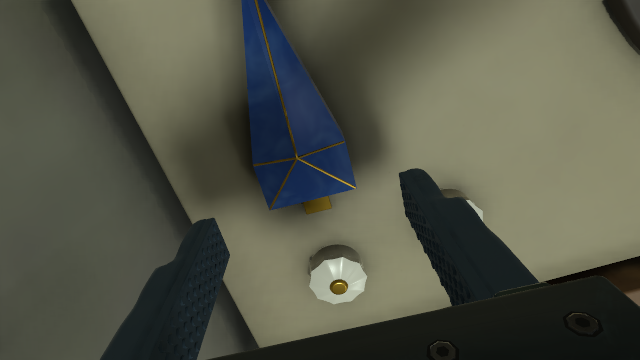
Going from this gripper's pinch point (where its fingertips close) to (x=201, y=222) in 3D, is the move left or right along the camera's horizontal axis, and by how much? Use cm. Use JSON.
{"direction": "left", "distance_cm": 4.4}

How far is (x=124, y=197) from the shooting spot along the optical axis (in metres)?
0.188

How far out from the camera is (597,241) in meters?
0.241

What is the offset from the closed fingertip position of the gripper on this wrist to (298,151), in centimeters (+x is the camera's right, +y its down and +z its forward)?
(-0.7, -2.9, 2.5)

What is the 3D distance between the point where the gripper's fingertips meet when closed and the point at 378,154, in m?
0.075

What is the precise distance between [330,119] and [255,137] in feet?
0.128

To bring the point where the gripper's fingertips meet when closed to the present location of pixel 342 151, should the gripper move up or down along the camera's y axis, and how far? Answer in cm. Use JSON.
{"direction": "up", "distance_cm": 3.0}

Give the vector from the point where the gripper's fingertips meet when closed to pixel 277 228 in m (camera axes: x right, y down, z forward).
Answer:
(-0.023, 0.016, 0.075)

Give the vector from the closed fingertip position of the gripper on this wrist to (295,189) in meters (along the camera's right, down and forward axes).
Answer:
(-0.009, -0.010, 0.041)

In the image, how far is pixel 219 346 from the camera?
0.778 feet

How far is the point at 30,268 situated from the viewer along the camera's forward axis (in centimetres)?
12.6

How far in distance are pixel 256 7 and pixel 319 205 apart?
0.112 metres

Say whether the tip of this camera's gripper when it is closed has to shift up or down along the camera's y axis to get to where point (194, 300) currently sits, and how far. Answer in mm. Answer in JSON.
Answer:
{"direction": "down", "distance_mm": 24}

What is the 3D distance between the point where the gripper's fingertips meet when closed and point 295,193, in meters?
0.044

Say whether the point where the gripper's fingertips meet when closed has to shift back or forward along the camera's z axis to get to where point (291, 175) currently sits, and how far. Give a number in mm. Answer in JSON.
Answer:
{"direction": "forward", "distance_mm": 33}

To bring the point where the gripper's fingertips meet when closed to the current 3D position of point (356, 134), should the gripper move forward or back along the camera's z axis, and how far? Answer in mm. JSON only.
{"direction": "forward", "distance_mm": 53}

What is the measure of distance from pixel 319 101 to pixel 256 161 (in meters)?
0.045

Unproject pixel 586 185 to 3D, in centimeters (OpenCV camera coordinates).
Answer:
(16.4, 0.3, 22.3)

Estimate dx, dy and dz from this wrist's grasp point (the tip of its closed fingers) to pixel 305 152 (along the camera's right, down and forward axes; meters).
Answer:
(-0.003, -0.028, 0.027)

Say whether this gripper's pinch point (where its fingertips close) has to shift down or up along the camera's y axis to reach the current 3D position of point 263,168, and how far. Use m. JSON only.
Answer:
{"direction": "up", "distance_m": 0.021}
